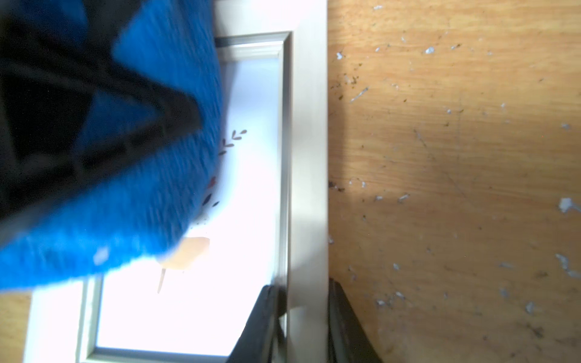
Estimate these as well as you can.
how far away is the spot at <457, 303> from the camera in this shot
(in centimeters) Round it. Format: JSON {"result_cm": 9}
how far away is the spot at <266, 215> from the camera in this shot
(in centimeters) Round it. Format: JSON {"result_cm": 11}
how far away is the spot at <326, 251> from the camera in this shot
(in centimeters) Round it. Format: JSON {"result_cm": 9}
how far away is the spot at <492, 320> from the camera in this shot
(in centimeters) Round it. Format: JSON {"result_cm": 9}
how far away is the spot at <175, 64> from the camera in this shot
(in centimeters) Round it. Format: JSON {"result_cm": 9}
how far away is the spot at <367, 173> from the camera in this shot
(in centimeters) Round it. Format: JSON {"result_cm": 11}
